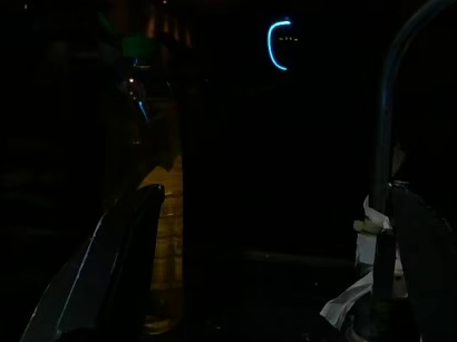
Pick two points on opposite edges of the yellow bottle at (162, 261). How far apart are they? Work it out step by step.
Real span ≈ 15.6 cm
Edges: (162, 167), (163, 331)
Span in the image = √((163 - 162)² + (331 - 167)²) = 164 px
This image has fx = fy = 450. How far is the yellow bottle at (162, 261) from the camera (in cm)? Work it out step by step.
Depth = focal length · real span / span in the image = 450 · 15.6 / 164 = 42.8 cm
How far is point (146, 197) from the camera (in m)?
0.09
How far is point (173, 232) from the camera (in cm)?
41.4
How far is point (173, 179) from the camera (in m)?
0.41
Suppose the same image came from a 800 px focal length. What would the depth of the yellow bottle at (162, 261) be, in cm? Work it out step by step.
Depth = focal length · real span / span in the image = 800 · 15.6 / 164 = 76.1 cm
